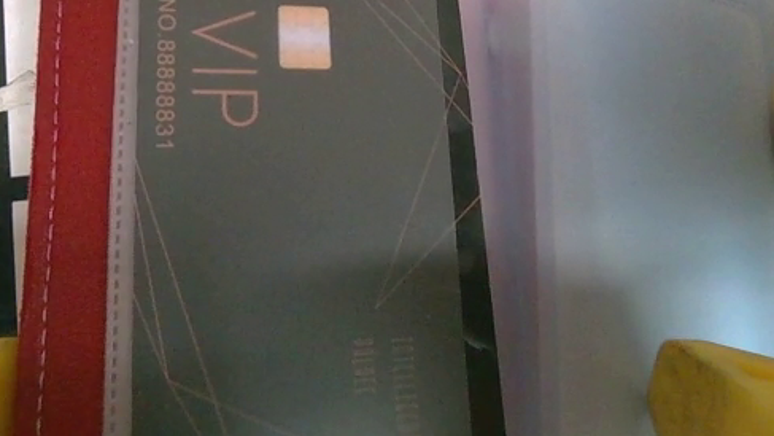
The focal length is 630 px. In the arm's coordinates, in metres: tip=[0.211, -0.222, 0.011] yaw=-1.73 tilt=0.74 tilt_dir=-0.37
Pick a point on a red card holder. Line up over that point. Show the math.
Red card holder: pixel (61, 352)
Spot straight below the gripper: (341, 369)
Gap right in the image ~ -0.038 m
Gap up in the image ~ 0.003 m
Image right, in the arm's axes = (cos(yaw), sin(yaw)) = (cos(-1.73), sin(-1.73)) = (-0.159, -0.987)
Image up, in the arm's axes = (-sin(yaw), cos(yaw)) = (0.987, -0.159)
Move = gap right * image right + gap up * image up = -0.038 * (-0.159, -0.987) + 0.003 * (0.987, -0.159) = (0.009, 0.037) m
Goal = tip + move = (0.211, -0.222) + (0.009, 0.037) = (0.220, -0.185) m
Distance to move = sqrt(0.009**2 + 0.037**2) = 0.038 m
Already lined up (within 0.02 m)? 0.038 >= 0.02, so no
